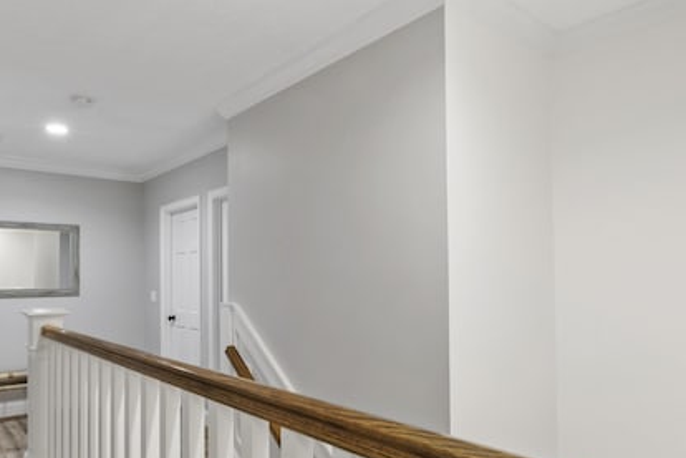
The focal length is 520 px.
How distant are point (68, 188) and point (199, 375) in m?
4.34

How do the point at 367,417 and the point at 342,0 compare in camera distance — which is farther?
the point at 342,0

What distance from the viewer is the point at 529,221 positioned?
2.43m

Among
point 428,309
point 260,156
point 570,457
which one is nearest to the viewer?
point 428,309

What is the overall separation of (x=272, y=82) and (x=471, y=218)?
1.42 m

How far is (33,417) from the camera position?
2369 millimetres

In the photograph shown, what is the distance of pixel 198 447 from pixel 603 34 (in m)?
2.40

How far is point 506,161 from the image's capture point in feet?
7.63

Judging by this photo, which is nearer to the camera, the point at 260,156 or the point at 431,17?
the point at 431,17

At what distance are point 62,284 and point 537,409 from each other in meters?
4.19

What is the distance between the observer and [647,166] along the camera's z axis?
92.1 inches

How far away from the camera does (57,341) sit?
6.89ft

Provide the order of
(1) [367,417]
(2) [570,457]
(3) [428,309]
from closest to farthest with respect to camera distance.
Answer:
(1) [367,417] → (3) [428,309] → (2) [570,457]

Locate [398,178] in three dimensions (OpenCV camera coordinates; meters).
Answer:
(0.22, -0.20, 2.23)

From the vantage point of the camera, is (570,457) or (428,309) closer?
(428,309)

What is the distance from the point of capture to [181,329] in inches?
180

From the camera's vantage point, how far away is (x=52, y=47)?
243 cm

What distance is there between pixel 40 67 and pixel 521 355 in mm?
2771

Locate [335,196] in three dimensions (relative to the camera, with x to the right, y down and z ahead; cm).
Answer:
(-5, -15, 251)

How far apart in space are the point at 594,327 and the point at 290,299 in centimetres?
141

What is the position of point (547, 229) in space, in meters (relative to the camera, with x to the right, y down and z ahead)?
(0.93, 0.01, 2.54)

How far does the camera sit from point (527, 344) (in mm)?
2347

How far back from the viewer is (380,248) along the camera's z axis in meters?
2.27
